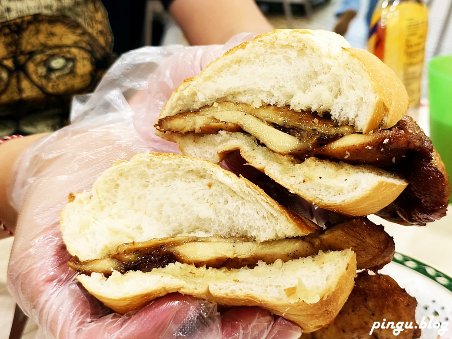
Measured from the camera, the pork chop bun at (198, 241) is 7.9 inches away.
